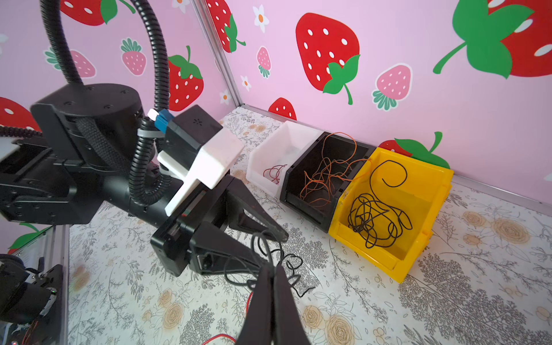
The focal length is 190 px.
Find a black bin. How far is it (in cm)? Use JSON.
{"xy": [302, 176], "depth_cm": 43.5}
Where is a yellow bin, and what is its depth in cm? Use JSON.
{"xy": [441, 185], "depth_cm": 29.7}
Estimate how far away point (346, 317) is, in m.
0.285
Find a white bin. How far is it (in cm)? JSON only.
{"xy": [287, 140], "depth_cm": 54.9}
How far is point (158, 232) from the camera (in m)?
0.158
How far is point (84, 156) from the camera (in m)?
0.171
